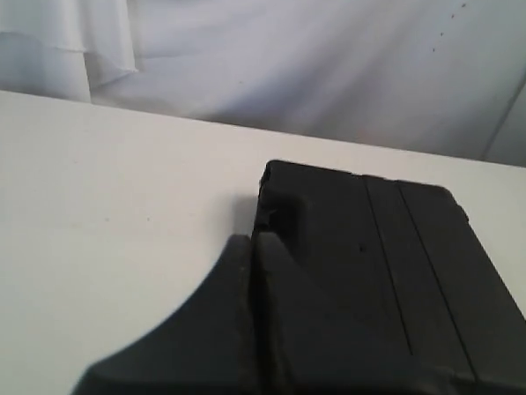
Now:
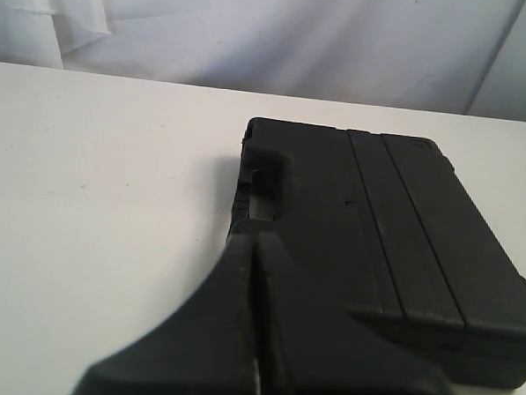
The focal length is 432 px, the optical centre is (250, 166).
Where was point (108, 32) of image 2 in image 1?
[136, 69]
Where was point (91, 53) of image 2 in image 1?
[118, 88]
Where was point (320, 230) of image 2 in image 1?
[334, 277]
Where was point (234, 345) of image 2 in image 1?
on the gripper
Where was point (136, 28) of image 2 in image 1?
[161, 67]
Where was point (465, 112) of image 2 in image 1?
[483, 157]
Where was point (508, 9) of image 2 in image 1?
[525, 58]
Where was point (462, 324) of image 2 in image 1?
[472, 379]
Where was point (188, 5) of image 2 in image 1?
[213, 47]
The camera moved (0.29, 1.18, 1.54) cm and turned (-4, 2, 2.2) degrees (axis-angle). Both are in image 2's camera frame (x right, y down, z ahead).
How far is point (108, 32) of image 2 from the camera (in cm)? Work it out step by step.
In image 1: (136, 69)
Lens distortion: small
Without the rotation = (136, 69) rotated by (4, -2, -2.2) degrees = (113, 41)
Shift in y = 41 - 32 = 9 px, too small to triangulate
Depth by eye ≈ 84.4 cm
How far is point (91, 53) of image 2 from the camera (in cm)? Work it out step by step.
In image 1: (118, 88)
Lens distortion: small
Without the rotation = (118, 88) rotated by (4, -2, -2.2) degrees = (96, 61)
Shift in y = 61 - 53 = 8 px, too small to triangulate
Depth by eye ≈ 87.8 cm
